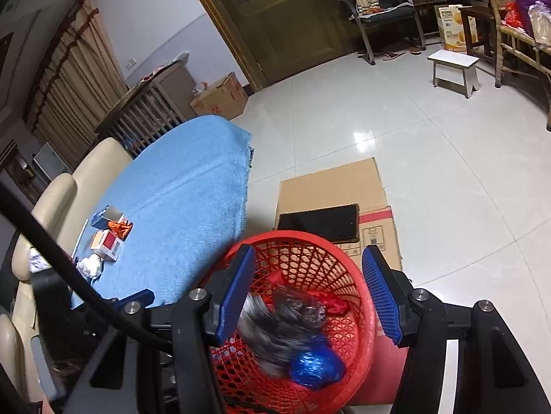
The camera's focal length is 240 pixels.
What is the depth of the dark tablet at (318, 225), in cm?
46.8
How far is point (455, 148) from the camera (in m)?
0.936
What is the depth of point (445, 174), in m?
0.880
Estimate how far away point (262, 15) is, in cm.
194.8
